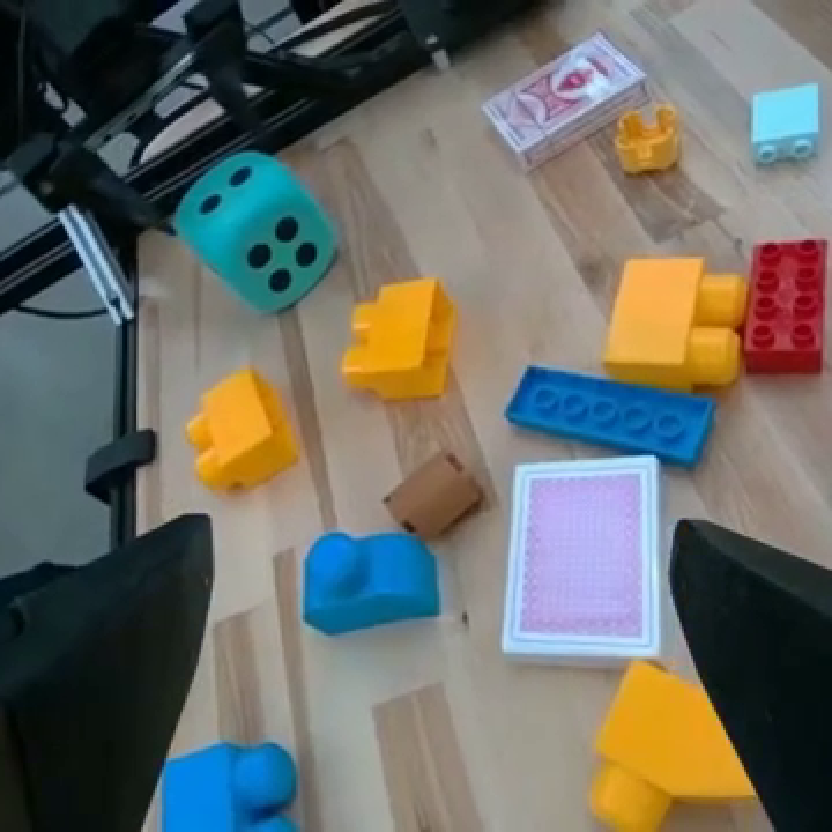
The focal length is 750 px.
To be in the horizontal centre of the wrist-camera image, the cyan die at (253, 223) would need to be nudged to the right.
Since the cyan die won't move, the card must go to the left in the image to meet it.
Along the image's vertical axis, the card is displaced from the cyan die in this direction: down.
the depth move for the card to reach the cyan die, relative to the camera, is farther
